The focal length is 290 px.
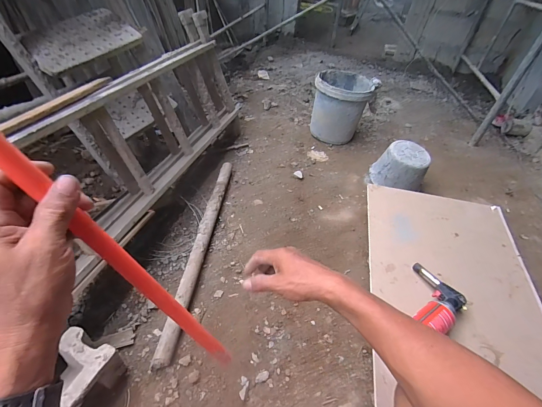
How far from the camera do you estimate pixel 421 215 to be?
92.6 centimetres

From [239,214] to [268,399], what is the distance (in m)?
0.664

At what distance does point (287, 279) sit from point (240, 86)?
1840 mm

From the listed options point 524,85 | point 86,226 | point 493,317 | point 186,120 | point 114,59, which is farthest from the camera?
point 524,85

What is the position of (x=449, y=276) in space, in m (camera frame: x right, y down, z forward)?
(0.481, 0.197, 0.779)

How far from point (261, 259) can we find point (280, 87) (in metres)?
1.791

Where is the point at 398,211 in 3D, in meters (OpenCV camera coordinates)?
(0.404, 0.025, 0.914)

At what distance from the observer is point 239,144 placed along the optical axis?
153.1 cm

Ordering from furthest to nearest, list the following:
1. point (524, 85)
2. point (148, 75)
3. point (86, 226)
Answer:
1. point (524, 85)
2. point (148, 75)
3. point (86, 226)

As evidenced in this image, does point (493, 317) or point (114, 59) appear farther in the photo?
point (114, 59)

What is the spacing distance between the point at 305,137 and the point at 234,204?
26.05 inches

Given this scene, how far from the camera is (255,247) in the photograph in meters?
1.091

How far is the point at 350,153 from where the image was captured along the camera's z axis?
1.552 metres

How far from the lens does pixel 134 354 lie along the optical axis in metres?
0.812

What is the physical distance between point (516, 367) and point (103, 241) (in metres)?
0.841

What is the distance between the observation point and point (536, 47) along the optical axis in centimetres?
136.1

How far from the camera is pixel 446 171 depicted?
57.40 inches

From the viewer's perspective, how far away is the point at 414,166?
4.043ft

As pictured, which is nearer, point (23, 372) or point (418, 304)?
point (23, 372)

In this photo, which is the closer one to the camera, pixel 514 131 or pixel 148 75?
pixel 148 75

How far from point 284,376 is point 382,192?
0.630m

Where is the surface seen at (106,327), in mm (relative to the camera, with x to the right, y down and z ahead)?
(-495, 374, 871)

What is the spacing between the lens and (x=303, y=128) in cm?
171.5
